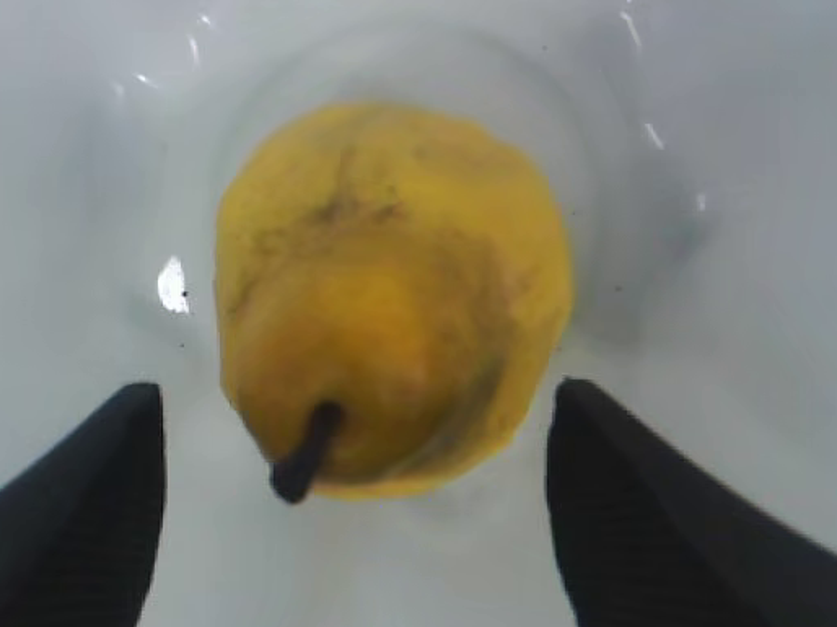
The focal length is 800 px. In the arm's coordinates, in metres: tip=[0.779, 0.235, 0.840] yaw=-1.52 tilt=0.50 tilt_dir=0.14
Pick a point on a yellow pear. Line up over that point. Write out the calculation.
Yellow pear: pixel (393, 293)
Spot straight below the gripper: (356, 438)
Gap right in the picture: about 0.005 m
Gap up in the picture: about 0.021 m
Picture right, in the arm's axes = (cos(yaw), sin(yaw)) = (cos(-1.52), sin(-1.52)) = (0.051, -0.999)
Picture up, in the arm's axes = (-sin(yaw), cos(yaw)) = (0.999, 0.051)
Move = gap right * picture right + gap up * picture up = 0.005 * (0.051, -0.999) + 0.021 * (0.999, 0.051) = (0.021, -0.004) m
New position = tip + move = (0.779, 0.235) + (0.021, -0.004) = (0.800, 0.231) m
Distance to move = sqrt(0.021^2 + (-0.004)^2) = 0.021 m
Already lined up (within 0.02 m)? 0.021 >= 0.02, so no
